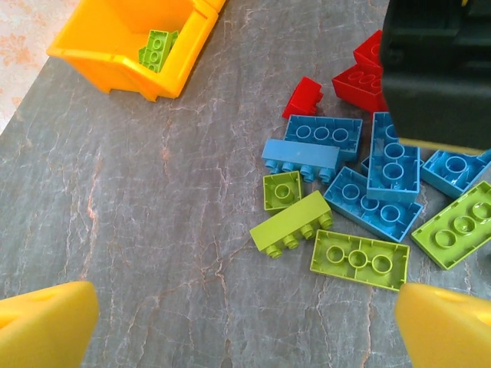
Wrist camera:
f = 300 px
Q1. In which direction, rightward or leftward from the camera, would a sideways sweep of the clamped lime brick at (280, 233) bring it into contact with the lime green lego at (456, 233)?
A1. rightward

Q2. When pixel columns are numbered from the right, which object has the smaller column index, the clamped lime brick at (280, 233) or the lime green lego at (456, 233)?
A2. the lime green lego

